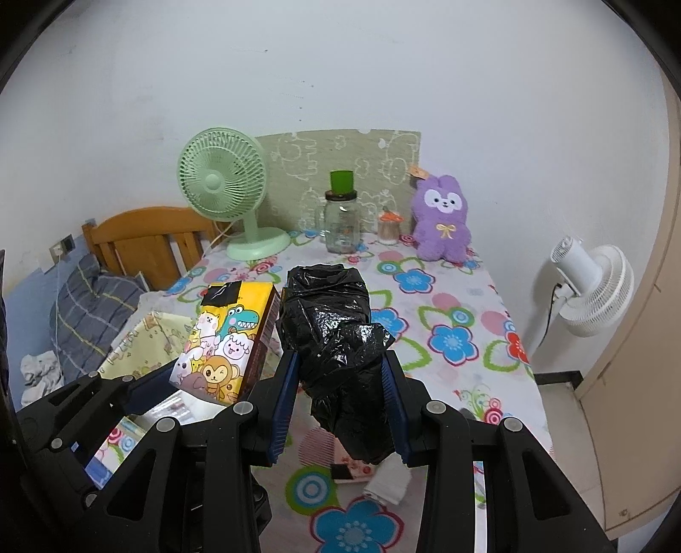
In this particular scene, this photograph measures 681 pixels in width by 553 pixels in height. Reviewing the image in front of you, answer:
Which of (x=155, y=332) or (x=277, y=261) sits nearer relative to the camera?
(x=155, y=332)

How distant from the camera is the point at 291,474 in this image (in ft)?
0.72

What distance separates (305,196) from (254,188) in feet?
0.72

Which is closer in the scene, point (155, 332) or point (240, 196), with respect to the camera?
point (155, 332)

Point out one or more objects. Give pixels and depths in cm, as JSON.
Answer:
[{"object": "tabletop", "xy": [468, 315], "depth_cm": 41.0}, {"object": "fluffy purple plush", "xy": [443, 226], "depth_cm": 53.5}]

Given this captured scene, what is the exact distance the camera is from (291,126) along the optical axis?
57.8 centimetres

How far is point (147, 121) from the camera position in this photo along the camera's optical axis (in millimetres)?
571

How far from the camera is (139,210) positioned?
2.440 ft

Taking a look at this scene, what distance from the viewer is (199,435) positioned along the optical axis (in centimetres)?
6.7

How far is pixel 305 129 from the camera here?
0.58 metres

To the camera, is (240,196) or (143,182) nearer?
(240,196)

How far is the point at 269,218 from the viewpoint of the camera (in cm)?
74.1

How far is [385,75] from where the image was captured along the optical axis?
46.7 cm

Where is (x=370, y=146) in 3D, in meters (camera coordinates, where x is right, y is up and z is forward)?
(0.080, 0.364, 0.583)

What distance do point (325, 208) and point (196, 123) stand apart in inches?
20.16

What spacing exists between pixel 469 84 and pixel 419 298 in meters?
0.55

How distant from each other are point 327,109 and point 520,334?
98.7 cm

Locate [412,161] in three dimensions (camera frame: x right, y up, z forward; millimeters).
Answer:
(186, 328, 586)
